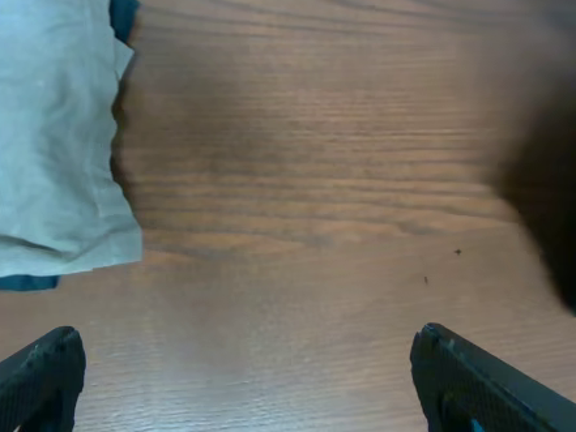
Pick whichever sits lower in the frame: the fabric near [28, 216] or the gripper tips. In the frame, the gripper tips appear lower than the fabric near [28, 216].
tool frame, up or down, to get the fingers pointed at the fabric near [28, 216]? Move down.
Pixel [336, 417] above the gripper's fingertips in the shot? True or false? False.
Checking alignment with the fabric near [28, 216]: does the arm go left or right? I'm going with left.
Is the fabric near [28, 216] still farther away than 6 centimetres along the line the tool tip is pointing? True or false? True.
